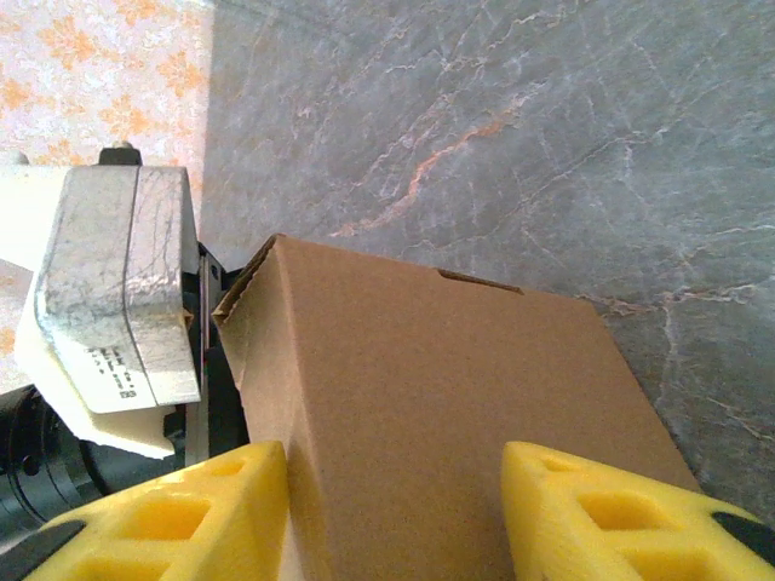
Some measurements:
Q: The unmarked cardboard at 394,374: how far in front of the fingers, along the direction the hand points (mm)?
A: 16 millimetres
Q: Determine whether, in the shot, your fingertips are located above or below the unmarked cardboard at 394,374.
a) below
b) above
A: a
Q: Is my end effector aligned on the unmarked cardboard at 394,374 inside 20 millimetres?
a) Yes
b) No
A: a
